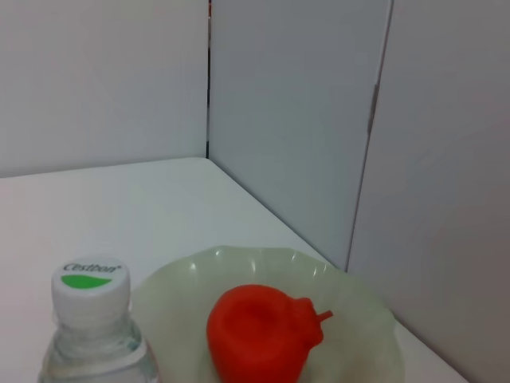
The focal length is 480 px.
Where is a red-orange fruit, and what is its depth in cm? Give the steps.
Pixel: (264, 331)
Opposite edges: (206, 333), (323, 333)
Size in pixels = 323 - 206 = 117 px
True size: about 9.0 cm
Distance = focal length * true size / size in pixels = 480 * 9.0 / 117 = 36.9 cm
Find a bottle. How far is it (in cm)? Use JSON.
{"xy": [92, 320], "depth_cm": 20.2}
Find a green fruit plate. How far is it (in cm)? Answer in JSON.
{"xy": [355, 300], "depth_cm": 41.9}
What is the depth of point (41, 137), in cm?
72.6
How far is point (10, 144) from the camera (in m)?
0.712
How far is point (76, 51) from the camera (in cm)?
69.5
